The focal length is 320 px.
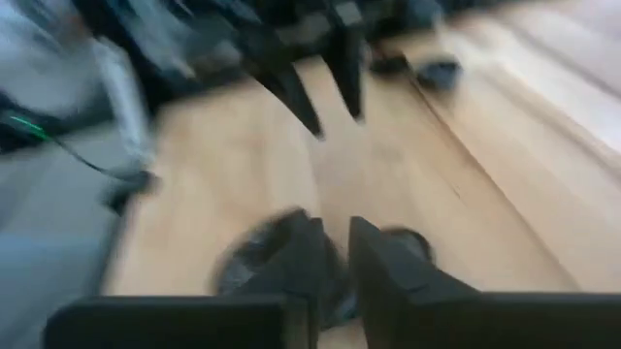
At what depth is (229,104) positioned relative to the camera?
436mm

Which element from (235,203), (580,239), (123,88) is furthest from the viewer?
(123,88)

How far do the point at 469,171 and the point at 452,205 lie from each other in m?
0.039

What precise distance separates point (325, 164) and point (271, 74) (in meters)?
0.108

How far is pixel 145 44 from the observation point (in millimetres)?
415

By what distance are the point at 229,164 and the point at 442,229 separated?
0.223m

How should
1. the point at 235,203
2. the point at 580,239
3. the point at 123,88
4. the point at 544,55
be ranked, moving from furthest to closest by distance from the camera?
the point at 123,88, the point at 544,55, the point at 235,203, the point at 580,239

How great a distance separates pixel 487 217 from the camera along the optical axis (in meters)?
0.225

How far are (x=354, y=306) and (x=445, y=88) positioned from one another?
10.18 inches

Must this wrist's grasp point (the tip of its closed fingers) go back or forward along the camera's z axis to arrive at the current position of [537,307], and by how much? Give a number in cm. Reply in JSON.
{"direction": "back", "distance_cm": 7.4}

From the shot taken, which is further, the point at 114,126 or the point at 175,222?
the point at 114,126

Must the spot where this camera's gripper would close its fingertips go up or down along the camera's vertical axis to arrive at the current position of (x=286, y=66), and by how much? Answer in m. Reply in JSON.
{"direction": "up", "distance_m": 0.097}

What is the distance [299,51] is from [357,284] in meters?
0.189

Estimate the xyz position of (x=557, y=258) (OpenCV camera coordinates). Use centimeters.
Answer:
(15.6, 5.1, 19.5)

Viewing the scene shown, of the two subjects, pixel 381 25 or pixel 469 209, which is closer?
pixel 469 209

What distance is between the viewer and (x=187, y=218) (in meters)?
0.302

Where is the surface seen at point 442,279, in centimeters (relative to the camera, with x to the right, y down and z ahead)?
(2.8, 2.1, 6.5)

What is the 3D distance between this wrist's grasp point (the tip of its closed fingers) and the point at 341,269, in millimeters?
113

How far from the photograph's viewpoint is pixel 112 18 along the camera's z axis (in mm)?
378

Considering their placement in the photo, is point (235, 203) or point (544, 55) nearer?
point (235, 203)

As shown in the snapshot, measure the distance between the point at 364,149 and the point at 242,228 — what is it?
136mm

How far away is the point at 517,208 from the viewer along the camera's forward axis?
22.4 centimetres

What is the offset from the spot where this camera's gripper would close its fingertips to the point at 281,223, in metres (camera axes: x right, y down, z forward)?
(-0.030, 0.017, 0.131)

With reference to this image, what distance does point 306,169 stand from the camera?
308mm

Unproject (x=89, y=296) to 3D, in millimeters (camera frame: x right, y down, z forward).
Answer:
(-187, 103, 268)

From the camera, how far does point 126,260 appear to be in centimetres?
28.4

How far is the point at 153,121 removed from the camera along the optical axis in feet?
1.430
